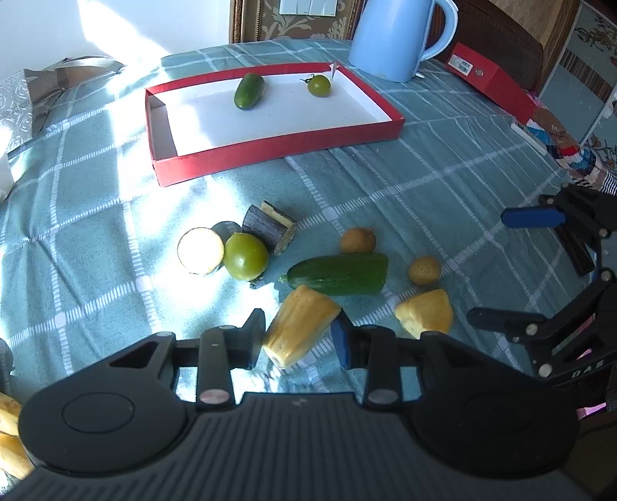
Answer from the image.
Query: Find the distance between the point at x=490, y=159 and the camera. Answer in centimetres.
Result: 40.5 cm
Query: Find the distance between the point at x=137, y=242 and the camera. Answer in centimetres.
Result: 22.6 cm
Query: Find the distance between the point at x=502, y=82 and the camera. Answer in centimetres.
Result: 52.5 cm
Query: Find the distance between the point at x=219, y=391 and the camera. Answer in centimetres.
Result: 6.3 cm
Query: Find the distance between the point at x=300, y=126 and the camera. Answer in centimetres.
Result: 34.6 cm
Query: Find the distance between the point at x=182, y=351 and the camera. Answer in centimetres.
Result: 8.9 cm
